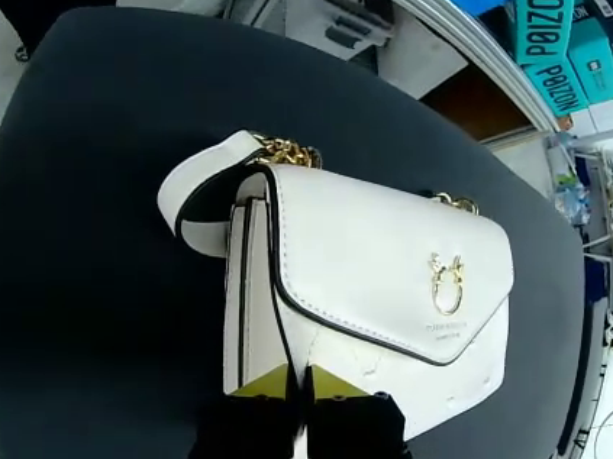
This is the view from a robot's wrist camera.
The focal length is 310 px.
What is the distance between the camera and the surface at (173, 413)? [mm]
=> 122 mm
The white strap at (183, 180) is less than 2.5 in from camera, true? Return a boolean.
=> False
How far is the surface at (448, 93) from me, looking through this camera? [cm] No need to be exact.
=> 116 cm
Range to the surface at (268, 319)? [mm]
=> 107 mm
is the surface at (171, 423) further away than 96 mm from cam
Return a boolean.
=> True
